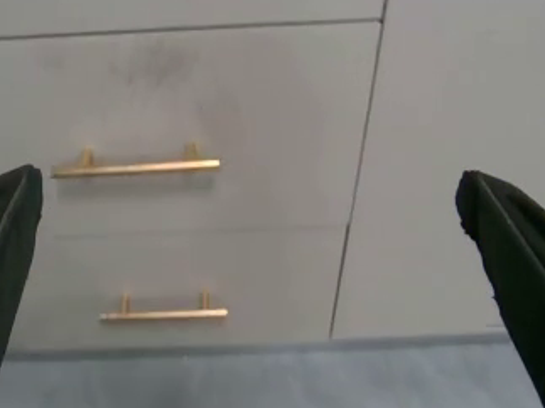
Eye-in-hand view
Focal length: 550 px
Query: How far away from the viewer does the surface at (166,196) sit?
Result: About 562 mm
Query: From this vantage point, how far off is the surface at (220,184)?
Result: About 555 mm
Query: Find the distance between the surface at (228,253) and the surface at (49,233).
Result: About 202 mm
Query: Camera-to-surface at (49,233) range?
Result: About 581 mm
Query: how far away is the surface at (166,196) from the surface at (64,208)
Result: About 107 mm
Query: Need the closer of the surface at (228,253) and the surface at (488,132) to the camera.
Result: The surface at (488,132)
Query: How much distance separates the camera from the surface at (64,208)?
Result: About 557 mm
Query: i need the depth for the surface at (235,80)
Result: About 472 mm
